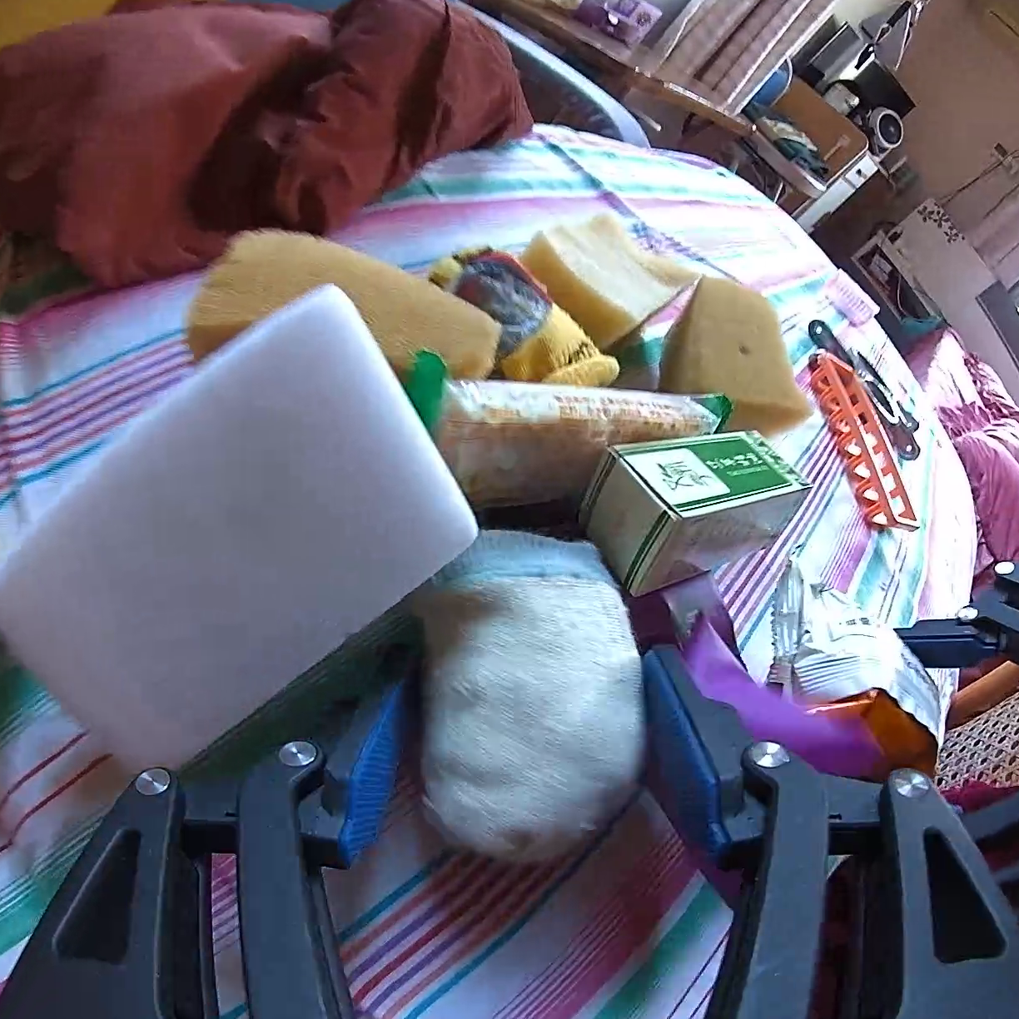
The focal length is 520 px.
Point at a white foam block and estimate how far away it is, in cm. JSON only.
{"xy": [283, 498], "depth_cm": 8.7}
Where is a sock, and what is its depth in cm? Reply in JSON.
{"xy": [533, 667], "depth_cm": 10.4}
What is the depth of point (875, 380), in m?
0.385
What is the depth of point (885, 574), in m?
0.262
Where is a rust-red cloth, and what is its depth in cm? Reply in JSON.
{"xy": [292, 145], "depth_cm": 15.7}
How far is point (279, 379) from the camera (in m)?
0.083
